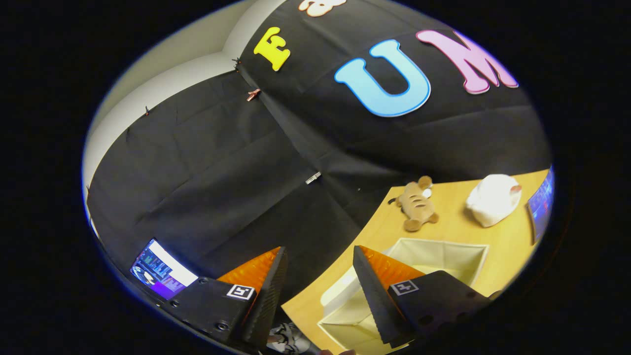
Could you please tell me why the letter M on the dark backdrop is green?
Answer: The letter M is actually pink rather than green.
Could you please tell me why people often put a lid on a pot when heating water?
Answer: A lid traps heat and steam, so the water comes to the boil faster and uses less energy.
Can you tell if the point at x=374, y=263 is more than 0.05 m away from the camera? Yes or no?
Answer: Yes
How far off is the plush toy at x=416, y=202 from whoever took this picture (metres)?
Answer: 0.455 m
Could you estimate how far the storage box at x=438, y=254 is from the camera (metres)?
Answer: 0.209 m
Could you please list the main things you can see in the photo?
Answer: I can see a gripper, a wooden table with a pale box, a brown striped plush toy and a white soft-looking object, a lit screen, and colourful letters on dark sheeting.
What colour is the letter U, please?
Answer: The letter U is light blue with a white edge.
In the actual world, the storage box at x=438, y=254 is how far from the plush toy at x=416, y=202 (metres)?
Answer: 0.275 m
